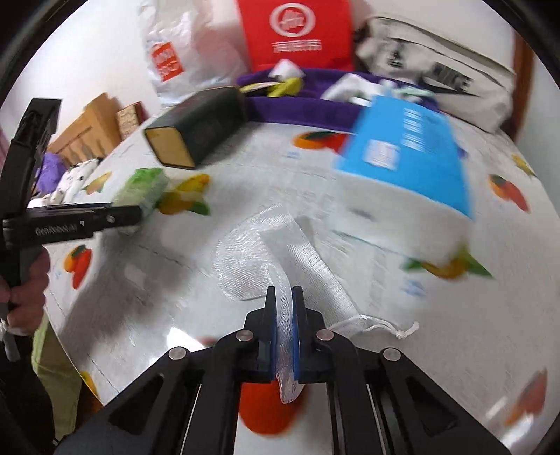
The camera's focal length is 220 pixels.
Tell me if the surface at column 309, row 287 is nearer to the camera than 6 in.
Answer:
yes
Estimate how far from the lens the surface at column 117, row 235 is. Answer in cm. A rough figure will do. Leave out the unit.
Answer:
19
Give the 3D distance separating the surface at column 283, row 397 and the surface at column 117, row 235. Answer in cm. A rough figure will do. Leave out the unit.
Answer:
22
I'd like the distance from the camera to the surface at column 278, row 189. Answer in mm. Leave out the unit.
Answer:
188
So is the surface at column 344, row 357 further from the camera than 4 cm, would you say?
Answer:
yes
